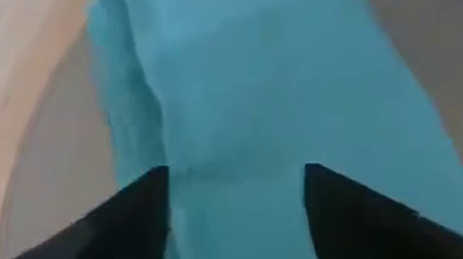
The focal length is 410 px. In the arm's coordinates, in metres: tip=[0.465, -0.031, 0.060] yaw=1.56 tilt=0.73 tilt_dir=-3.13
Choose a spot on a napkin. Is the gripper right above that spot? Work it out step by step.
Napkin: at (273, 73)
Where the gripper would land: (232, 211)
Gap right in the image ≈ 0.018 m
Gap up in the image ≈ 0.056 m
Image right, in the arm's axes = (cos(yaw), sin(yaw)) = (cos(1.56), sin(1.56)) = (0.011, 1.000)
Image up, in the arm's axes = (-sin(yaw), cos(yaw)) = (-1.000, 0.011)
Move = gap right × image right + gap up × image up = 0.018 × (0.011, 1.000) + 0.056 × (-1.000, 0.011) = (-0.056, 0.019) m
Goal = tip + move = (0.465, -0.031) + (-0.056, 0.019) = (0.409, -0.012) m
Length of the move = √((-0.056)² + 0.019²) = 0.059 m
Lined up (within 0.02 m)? 0.059 ≥ 0.02, so no
